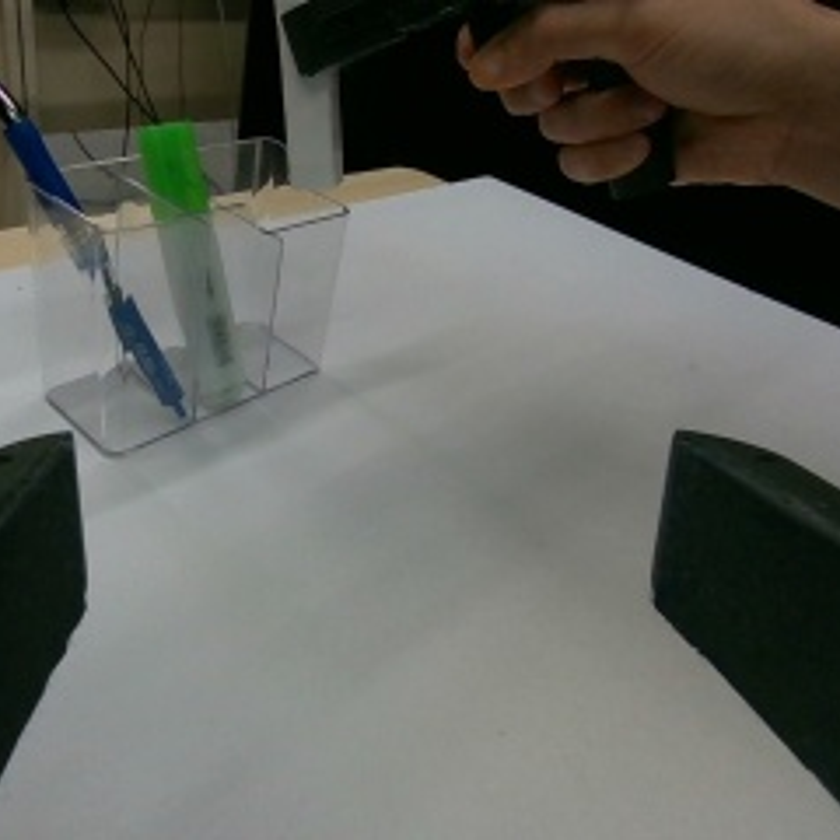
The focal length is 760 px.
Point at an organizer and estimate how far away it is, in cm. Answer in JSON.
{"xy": [127, 250], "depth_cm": 26.4}
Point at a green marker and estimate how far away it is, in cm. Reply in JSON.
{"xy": [169, 145], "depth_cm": 30.9}
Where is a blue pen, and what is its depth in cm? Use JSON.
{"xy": [19, 131], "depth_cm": 27.2}
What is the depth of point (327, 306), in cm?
36.4
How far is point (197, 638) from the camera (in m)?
0.25
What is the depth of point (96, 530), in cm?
28.1
